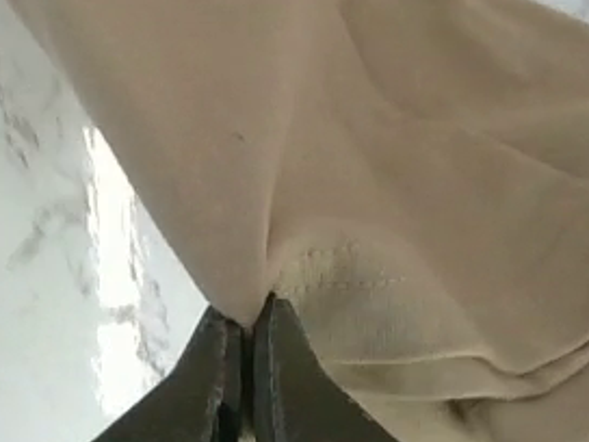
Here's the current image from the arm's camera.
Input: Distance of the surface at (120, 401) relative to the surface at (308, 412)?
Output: roughly 26.2 cm
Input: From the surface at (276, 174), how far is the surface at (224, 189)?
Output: approx 1.6 cm
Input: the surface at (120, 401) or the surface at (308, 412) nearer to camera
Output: The closer one is the surface at (308, 412).
